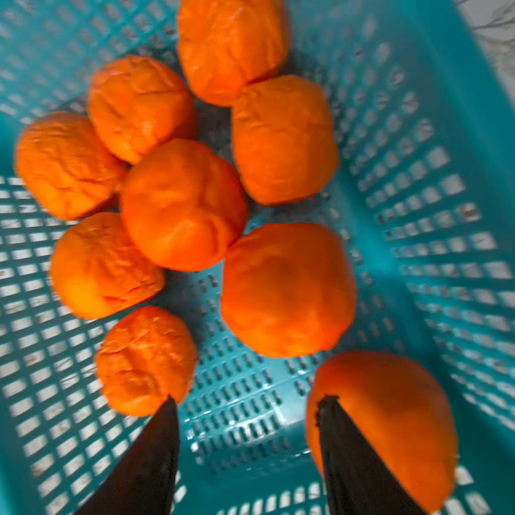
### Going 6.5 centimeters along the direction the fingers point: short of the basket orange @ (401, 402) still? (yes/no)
no

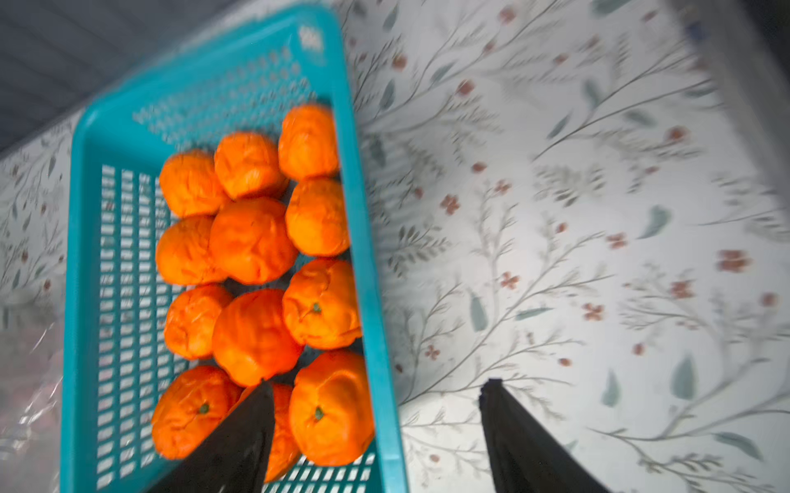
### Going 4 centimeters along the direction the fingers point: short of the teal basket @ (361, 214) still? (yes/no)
yes

